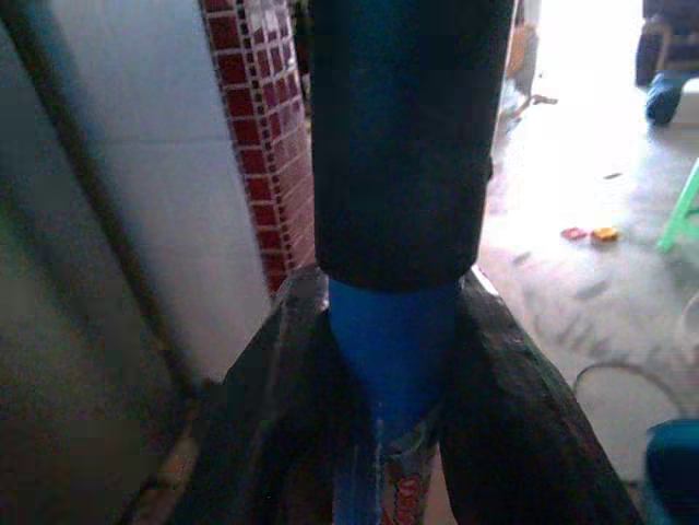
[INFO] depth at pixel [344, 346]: 6.8 cm
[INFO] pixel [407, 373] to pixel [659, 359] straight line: 136.7 cm
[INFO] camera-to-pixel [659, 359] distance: 115.4 cm
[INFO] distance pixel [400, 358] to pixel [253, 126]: 70.4 cm
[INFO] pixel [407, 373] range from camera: 6.8 cm
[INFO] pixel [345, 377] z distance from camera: 7.1 cm
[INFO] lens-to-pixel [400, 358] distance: 6.7 cm
